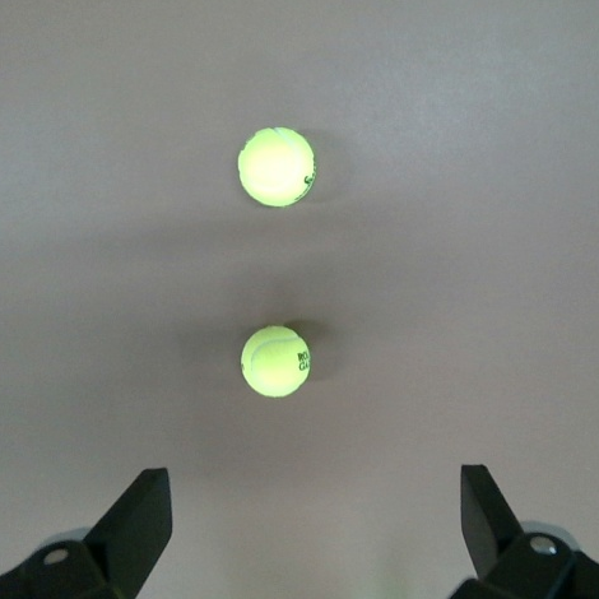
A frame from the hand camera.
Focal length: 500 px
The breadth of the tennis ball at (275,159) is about 6.5 centimeters.
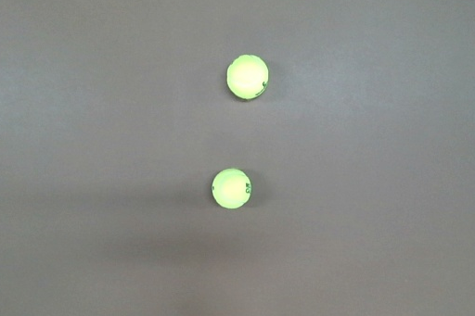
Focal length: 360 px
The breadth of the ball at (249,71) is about 6.3 centimeters.
